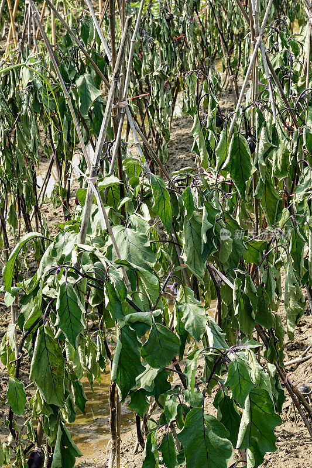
[request] Roughly how long would you say the drooping leaf seen at (194, 237) is? Use meters. Digits only.
[reply] 0.20
[request] What's the distance to the drooping leaf seen at (194, 237) from the camera position? Use meters. Digits only.
[reply] 1.80
